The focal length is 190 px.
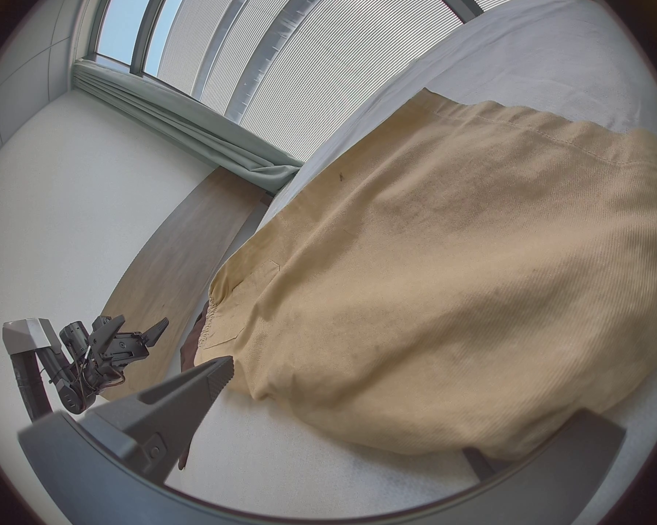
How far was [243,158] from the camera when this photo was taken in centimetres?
103.3

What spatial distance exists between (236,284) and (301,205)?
0.184m

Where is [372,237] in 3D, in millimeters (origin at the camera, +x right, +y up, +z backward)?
(28, 16, -118)

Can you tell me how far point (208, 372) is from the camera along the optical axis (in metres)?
0.067

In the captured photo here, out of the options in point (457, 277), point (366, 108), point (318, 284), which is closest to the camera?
point (457, 277)

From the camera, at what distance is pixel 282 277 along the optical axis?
15.4 cm

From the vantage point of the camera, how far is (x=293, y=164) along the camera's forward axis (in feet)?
3.610

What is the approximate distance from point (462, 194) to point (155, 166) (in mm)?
1510

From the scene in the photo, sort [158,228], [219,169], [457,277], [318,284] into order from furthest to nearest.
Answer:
[219,169] → [158,228] → [318,284] → [457,277]

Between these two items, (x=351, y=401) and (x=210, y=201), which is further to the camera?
(x=210, y=201)

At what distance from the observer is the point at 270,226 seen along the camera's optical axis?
0.257 meters

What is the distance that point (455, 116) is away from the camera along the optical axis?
0.376ft

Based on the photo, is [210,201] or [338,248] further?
[210,201]

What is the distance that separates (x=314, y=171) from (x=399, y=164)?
47.1 cm

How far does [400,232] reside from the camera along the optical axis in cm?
10.1

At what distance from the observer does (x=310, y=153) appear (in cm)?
110.8

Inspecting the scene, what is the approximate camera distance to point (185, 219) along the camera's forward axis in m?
0.884

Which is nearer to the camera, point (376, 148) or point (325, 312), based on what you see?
point (325, 312)

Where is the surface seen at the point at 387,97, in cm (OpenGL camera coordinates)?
(15.9, 43.0, -39.0)

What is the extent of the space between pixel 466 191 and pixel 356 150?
146 millimetres

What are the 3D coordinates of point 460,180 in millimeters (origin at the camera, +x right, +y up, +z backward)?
(68, 42, -82)

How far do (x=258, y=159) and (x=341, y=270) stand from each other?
122.1 centimetres

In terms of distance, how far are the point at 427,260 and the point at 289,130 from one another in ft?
4.073
